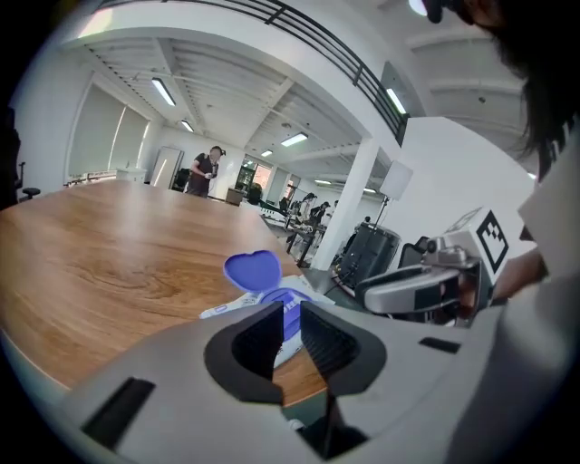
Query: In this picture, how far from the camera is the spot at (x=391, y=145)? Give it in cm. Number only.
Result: 203.8
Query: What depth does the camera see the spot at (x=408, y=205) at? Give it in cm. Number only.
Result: 201.7
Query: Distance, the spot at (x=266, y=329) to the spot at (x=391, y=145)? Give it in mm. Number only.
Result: 3273
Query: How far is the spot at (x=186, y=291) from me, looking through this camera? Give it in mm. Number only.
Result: 180
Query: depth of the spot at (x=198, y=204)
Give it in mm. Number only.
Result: 642
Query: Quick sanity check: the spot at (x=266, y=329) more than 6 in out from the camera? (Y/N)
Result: N.
